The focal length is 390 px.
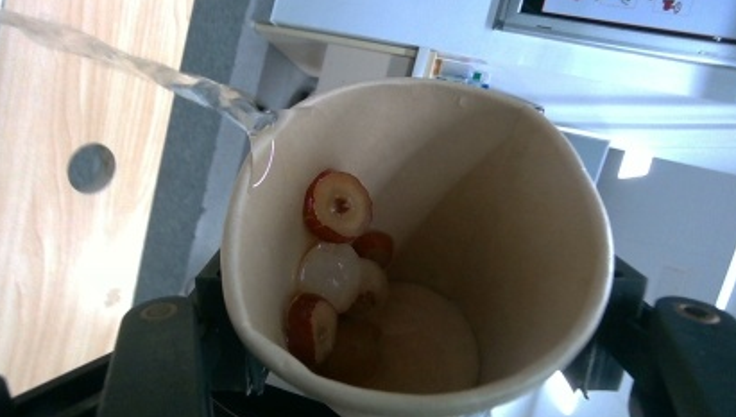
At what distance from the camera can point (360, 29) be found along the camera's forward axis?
1.45 meters

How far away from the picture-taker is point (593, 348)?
7.5 centimetres

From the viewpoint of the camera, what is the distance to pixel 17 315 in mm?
340

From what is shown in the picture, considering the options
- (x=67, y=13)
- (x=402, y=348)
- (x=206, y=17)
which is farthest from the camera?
(x=206, y=17)

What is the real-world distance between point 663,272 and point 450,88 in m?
2.43

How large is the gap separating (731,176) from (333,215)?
8.005 ft

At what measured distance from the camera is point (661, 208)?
1926 millimetres

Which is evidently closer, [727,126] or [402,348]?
[402,348]

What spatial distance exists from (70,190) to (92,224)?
45 mm

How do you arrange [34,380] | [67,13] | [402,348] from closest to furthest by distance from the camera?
[402,348] < [67,13] < [34,380]

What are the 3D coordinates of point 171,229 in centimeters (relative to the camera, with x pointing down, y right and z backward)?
(7.8, -71.5, -140.6)

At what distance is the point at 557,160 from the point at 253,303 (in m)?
0.07

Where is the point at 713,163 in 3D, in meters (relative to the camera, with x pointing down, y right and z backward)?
(-0.207, 1.594, -1.783)

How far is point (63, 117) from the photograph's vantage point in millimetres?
333

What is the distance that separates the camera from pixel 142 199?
1.450 ft

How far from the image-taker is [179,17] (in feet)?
1.40

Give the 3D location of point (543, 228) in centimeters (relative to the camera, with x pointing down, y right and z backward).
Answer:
(0.4, 4.0, -8.8)

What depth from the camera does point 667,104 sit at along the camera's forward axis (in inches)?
51.70

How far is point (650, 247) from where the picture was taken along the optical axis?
6.462 feet

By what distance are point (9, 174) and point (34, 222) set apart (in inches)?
1.91

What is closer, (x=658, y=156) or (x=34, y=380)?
(x=34, y=380)

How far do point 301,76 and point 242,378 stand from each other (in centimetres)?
211.6

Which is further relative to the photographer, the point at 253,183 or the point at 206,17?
the point at 206,17
